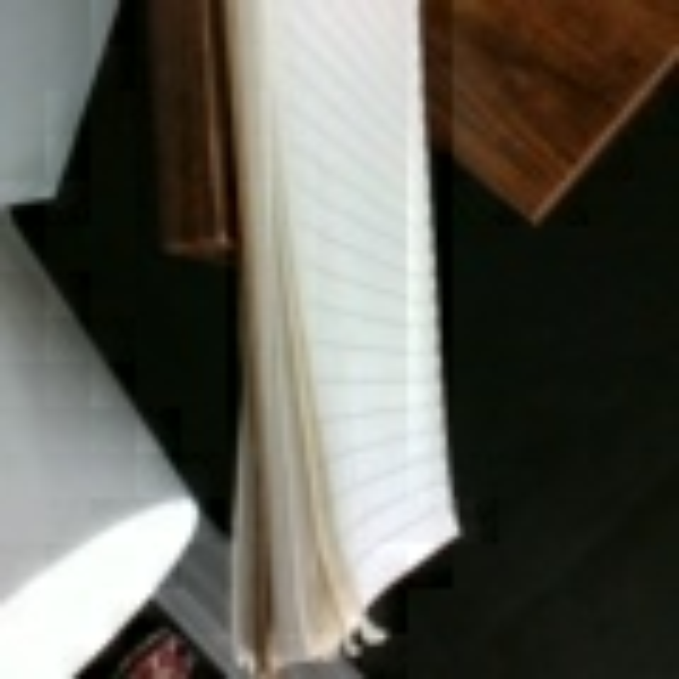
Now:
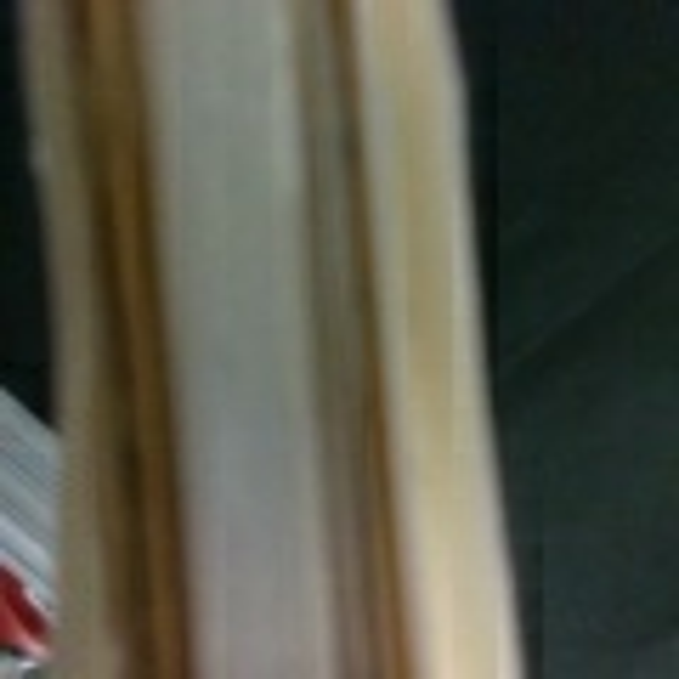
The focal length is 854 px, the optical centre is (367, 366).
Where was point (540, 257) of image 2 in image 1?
[631, 421]
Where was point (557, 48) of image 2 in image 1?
[622, 262]
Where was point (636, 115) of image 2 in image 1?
out of view
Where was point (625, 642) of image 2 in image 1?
out of view
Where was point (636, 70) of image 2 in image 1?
out of view
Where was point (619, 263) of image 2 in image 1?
out of view
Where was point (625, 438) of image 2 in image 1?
out of view
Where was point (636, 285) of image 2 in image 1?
out of view
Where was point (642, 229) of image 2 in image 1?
out of view
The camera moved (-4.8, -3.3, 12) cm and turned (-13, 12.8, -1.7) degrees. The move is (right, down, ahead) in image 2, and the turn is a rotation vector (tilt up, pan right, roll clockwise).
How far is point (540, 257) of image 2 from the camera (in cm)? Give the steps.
In image 1: (631, 421)
Lens distortion: small
With the camera's turn undone = (631, 421) rotated by (13, -12.8, 1.7) degrees = (434, 232)
Shift in x = 434 - 540 = -106 px
Pixels from centre = 434 - 367 = 67 px
Depth = (focal length * move right - pixels from centre * move ahead) / shift = (854 * (-4.8) - 67 * 12) / (-106) = (-4099.2 - 804) / (-106) = -4903.2 / (-106) = 46.3 cm
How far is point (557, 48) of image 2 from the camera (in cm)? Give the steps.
In image 1: (622, 262)
Lens distortion: small
With the camera's turn undone = (622, 262) rotated by (13, -12.8, 1.7) degrees = (437, 69)
Shift in x = 437 - 557 = -120 px
Pixels from centre = 437 - 367 = 70 px
Depth = (focal length * move right - pixels from centre * move ahead) / shift = (854 * (-4.8) - 70 * 12) / (-120) = (-4099.2 - 840) / (-120) = -4939.2 / (-120) = 41.2 cm
